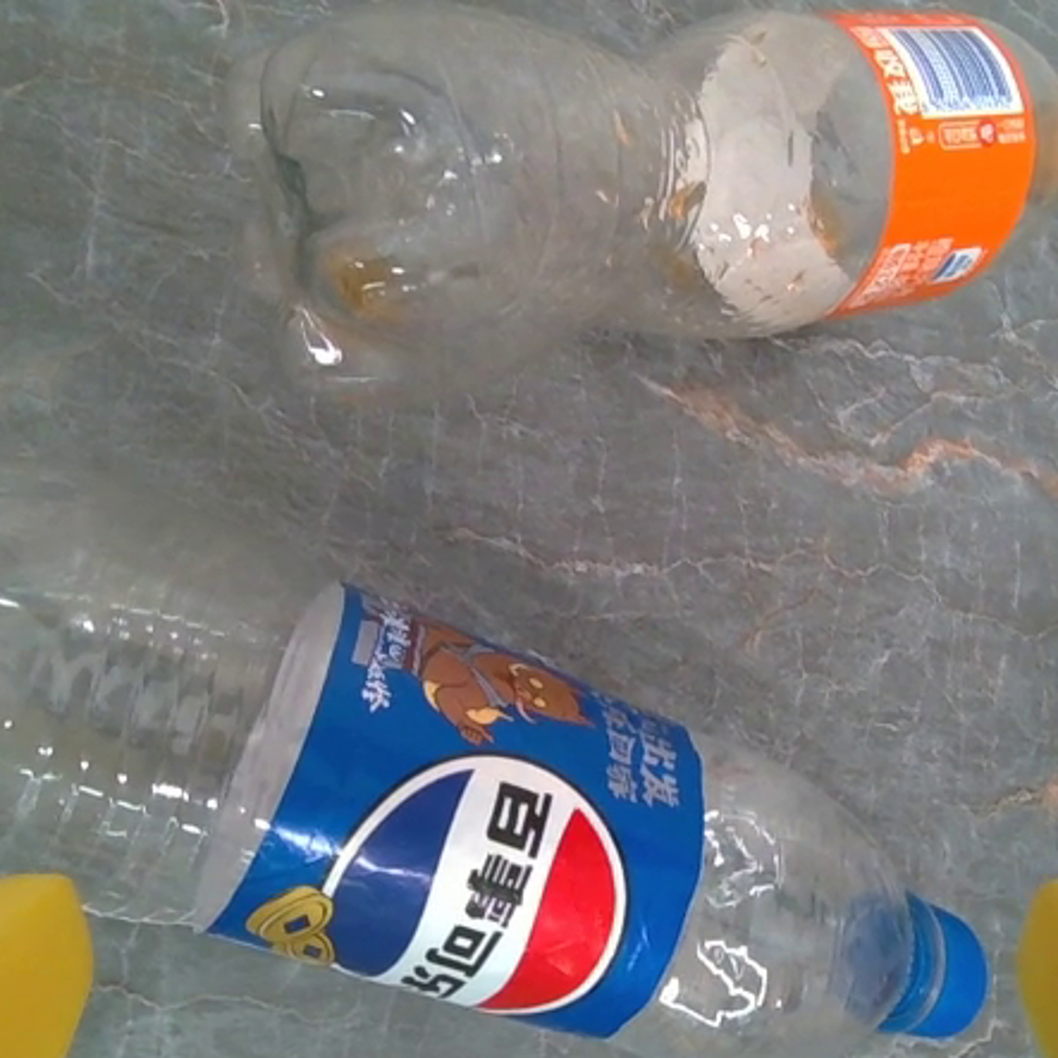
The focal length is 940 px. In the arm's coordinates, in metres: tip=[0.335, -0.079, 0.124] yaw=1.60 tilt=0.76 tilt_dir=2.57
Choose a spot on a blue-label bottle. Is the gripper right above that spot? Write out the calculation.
Blue-label bottle: pixel (481, 834)
Going straight down, the gripper lands at: (377, 853)
Offset right in the picture: about 0.017 m
Offset up in the picture: about 0.002 m
Picture right, in the arm's axes = (cos(yaw), sin(yaw)) = (cos(1.60), sin(1.60)) = (-0.029, 1.000)
Picture up, in the arm's axes = (-sin(yaw), cos(yaw)) = (-1.000, -0.029)
Move = offset right * picture right + offset up * picture up = 0.017 * (-0.029, 1.000) + 0.002 * (-1.000, -0.029) = (-0.002, 0.017) m
Goal = tip + move = (0.335, -0.079) + (-0.002, 0.017) = (0.333, -0.062) m
Length of the move = sqrt((-0.002)^2 + 0.017^2) = 0.017 m
Lined up (within 0.02 m)? 0.017 < 0.02, so yes
